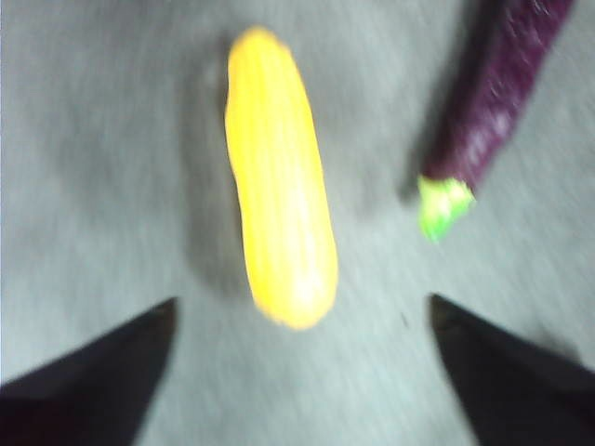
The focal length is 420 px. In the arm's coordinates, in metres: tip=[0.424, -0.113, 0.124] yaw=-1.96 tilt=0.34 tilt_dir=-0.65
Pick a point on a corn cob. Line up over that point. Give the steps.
Corn cob: pixel (280, 237)
Going straight down, the gripper lands at: (293, 281)
Error right in the image ≈ -0.006 m
Error up in the image ≈ 0.020 m
Image right, in the arm's axes = (cos(yaw), sin(yaw)) = (cos(-1.96), sin(-1.96)) = (-0.379, -0.925)
Image up, in the arm's axes = (-sin(yaw), cos(yaw)) = (0.925, -0.379)
Move = error right × image right + error up × image up = -0.006 × (-0.379, -0.925) + 0.020 × (0.925, -0.379) = (0.021, -0.002) m
Target = tip + move = (0.424, -0.113) + (0.021, -0.002) = (0.445, -0.115) m
Distance to move = √(0.021² + (-0.002)²) = 0.021 m
Lined up already (within 0.02 m)? 0.021 ≥ 0.02, so no
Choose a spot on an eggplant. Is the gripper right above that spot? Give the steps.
Eggplant: pixel (497, 98)
Going straight down, the gripper lands at: (293, 281)
Error right in the image ≈ 0.104 m
Error up in the image ≈ 0.087 m
Image right, in the arm's axes = (cos(yaw), sin(yaw)) = (cos(-1.96), sin(-1.96)) = (-0.379, -0.925)
Image up, in the arm's axes = (-sin(yaw), cos(yaw)) = (0.925, -0.379)
Move = error right × image right + error up × image up = 0.104 × (-0.379, -0.925) + 0.087 × (0.925, -0.379) = (0.041, -0.129) m
Target = tip + move = (0.424, -0.113) + (0.041, -0.129) = (0.465, -0.242) m
Distance to move = √(0.041² + (-0.129)²) = 0.135 m
Lined up (within 0.02 m)? 0.135 ≥ 0.02, so no
